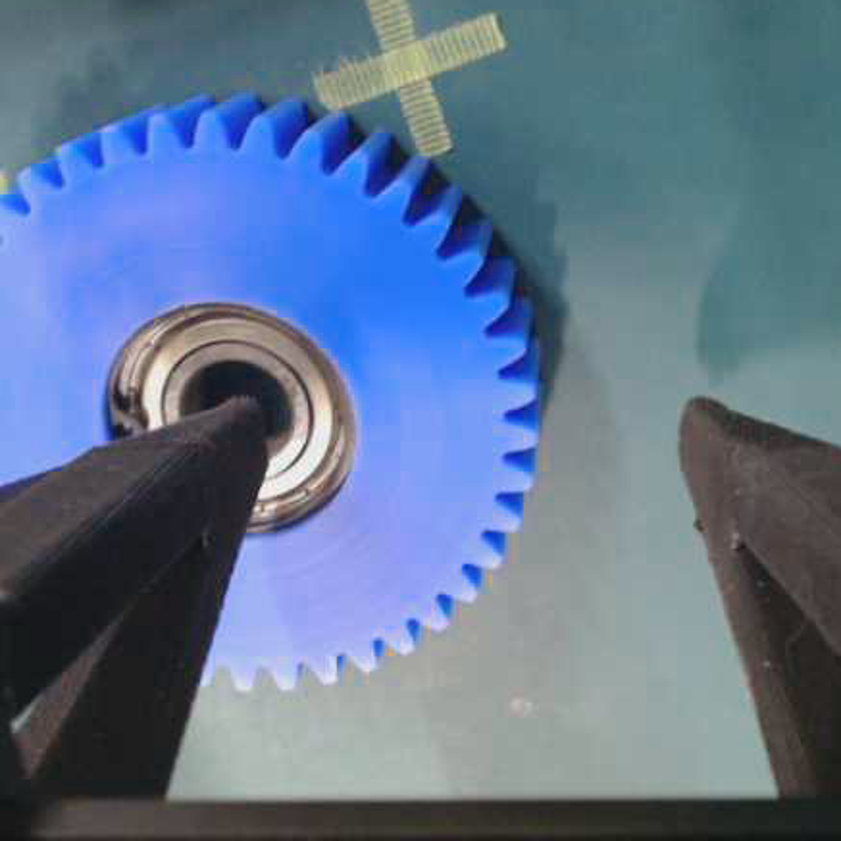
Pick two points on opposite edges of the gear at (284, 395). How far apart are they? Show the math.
Actual size ≈ 8.2 cm
Endpoints: (9, 195), (504, 556)
Size in the image = √((504 − 9)² + (556 − 195)²) = 613 px
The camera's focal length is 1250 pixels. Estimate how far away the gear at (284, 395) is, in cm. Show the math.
Distance = focal length × actual size / size in the image = 1250 × 8.2 / 613 = 16.7 cm
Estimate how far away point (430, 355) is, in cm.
16.4
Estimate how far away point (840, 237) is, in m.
0.17
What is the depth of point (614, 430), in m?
0.19
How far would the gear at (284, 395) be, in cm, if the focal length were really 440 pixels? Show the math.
Distance = focal length × actual size / size in the image = 440 × 8.2 / 613 = 5.9 cm
